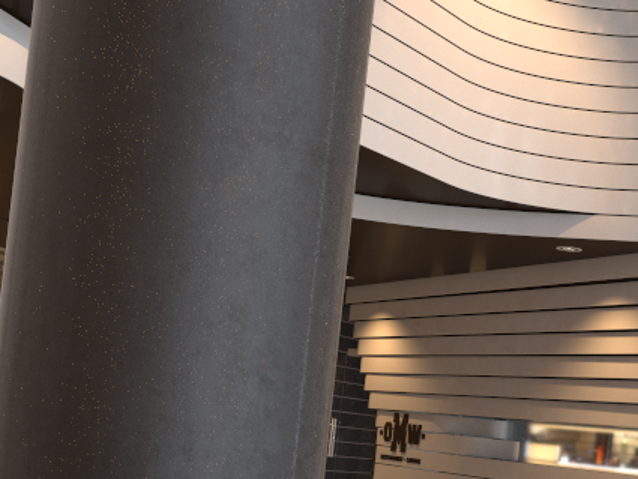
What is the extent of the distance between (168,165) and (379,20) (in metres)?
6.87

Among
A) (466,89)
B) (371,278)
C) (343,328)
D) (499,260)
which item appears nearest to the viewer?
(466,89)

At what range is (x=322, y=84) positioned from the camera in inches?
55.7

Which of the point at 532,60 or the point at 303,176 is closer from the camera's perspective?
the point at 303,176

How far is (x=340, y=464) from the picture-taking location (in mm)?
13796

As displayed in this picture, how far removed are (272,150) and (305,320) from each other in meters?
0.18

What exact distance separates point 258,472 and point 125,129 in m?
0.37

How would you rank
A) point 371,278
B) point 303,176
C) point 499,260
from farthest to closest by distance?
point 371,278
point 499,260
point 303,176

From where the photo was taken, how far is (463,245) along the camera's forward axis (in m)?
10.2

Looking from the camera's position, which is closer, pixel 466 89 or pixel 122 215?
pixel 122 215

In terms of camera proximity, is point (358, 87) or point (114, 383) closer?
point (114, 383)

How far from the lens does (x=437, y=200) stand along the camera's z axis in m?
9.45

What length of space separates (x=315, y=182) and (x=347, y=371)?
1264cm

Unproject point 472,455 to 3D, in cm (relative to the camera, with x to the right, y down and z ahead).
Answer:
(146, 205, 1244)

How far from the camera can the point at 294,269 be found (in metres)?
1.38

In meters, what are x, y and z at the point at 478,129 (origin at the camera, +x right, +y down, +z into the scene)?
(1.08, -0.73, 9.03)

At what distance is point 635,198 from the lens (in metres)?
9.15

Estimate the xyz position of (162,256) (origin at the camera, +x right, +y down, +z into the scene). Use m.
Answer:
(-0.15, 0.02, 1.32)

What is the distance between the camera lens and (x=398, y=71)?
27.2 feet

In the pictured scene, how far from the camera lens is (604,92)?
9344mm

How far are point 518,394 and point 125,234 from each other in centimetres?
1008

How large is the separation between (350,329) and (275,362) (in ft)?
41.7

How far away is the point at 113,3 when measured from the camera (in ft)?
4.51
